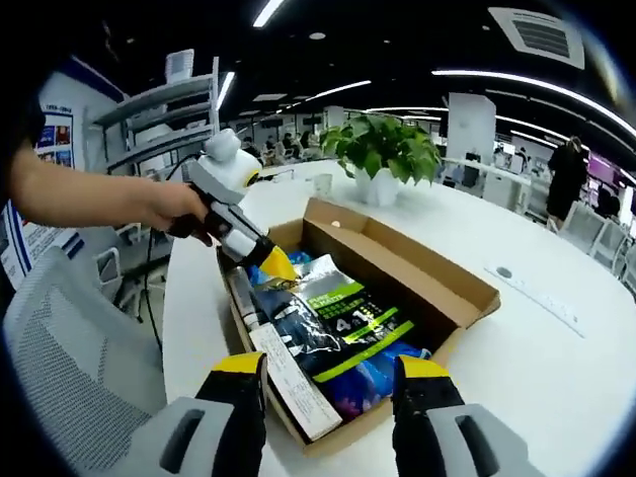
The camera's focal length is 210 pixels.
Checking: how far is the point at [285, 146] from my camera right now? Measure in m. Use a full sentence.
From the lens, the point at [285, 146] is about 5.555 metres away.
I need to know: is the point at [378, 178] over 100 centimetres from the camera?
No
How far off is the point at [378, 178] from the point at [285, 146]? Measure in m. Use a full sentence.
The Euclidean distance from the point at [285, 146] to the point at [378, 178] measures 5.603 metres.
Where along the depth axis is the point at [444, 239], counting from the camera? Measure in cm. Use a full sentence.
Seen from the camera, the point at [444, 239] lies at a depth of 45.0 centimetres.
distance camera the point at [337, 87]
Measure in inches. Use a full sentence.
The distance from the camera to the point at [337, 87] is 190.1 inches.
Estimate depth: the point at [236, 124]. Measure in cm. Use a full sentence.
From the lens, the point at [236, 124] is about 558.0 centimetres away.
